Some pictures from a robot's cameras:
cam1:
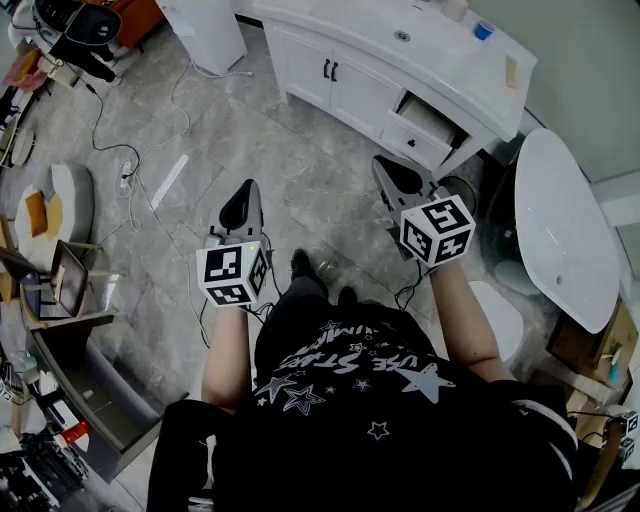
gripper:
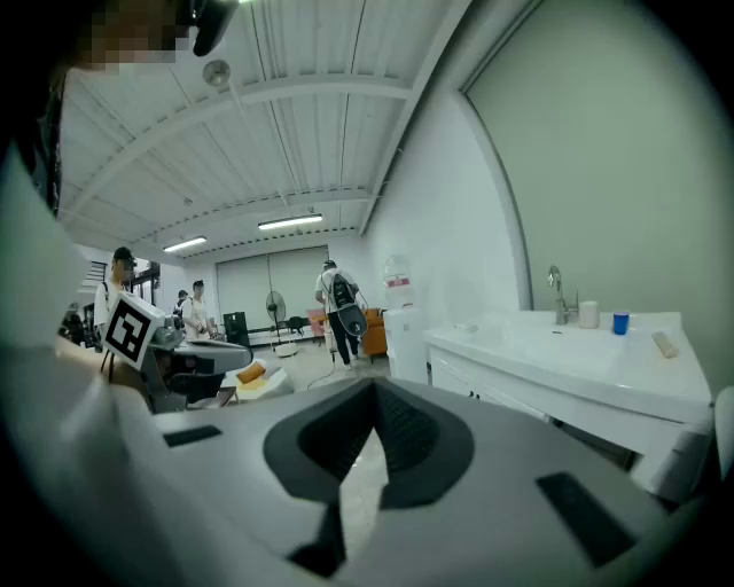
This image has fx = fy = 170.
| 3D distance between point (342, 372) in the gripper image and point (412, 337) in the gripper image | 1.36m |
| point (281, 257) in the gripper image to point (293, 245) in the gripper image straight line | 0.44m |
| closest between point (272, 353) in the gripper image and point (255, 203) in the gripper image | point (255, 203) in the gripper image |
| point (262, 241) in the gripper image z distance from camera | 4.15m |
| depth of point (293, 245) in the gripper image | 4.29m |
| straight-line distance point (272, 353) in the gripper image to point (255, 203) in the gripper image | 3.07m |
